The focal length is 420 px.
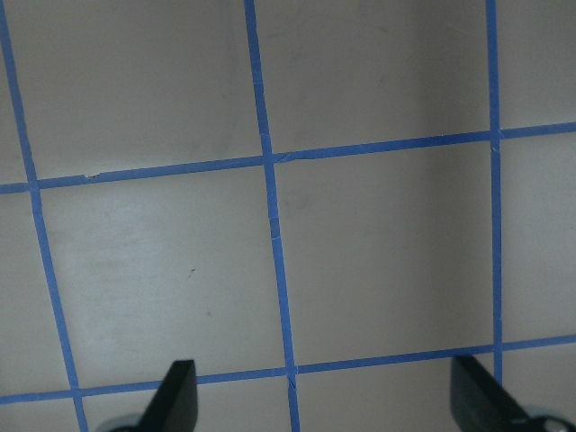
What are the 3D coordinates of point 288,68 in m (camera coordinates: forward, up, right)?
(0.420, 0.149, -0.001)

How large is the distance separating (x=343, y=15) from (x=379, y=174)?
0.162 meters

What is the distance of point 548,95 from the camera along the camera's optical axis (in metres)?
0.431

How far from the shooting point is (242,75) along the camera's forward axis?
419 mm

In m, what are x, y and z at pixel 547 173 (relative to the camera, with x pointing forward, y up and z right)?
(0.443, 0.047, 0.275)

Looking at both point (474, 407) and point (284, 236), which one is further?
point (284, 236)

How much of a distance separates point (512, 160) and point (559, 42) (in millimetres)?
126

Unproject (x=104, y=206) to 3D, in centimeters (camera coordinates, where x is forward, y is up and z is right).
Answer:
(43.5, 1.1, -19.2)

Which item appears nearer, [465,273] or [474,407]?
[474,407]

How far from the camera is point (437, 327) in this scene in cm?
46.6

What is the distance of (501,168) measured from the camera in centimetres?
44.1

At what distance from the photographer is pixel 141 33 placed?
1.347ft

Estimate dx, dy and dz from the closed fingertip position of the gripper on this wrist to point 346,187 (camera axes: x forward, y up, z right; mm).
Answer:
(279, 89, 48)

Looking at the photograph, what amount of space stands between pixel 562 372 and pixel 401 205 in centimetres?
27.5

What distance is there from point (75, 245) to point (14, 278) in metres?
0.075

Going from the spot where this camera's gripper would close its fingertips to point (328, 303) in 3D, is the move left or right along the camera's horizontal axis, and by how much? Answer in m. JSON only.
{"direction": "right", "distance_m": 0.031}

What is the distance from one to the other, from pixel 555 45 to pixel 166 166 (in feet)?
1.366

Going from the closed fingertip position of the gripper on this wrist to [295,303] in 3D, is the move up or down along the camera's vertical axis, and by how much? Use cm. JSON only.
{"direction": "down", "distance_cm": 3.7}

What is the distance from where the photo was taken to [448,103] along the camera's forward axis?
1.409 feet

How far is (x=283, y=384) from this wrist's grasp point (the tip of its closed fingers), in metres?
0.338

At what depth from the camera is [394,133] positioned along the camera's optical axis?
432 mm

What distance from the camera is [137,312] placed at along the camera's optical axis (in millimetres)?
454

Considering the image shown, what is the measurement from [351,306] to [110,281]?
26.2 cm

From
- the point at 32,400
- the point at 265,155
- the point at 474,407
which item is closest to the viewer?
the point at 474,407

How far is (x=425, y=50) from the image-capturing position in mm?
421

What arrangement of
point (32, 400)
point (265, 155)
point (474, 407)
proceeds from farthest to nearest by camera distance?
point (32, 400), point (265, 155), point (474, 407)

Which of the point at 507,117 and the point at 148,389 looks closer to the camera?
the point at 507,117
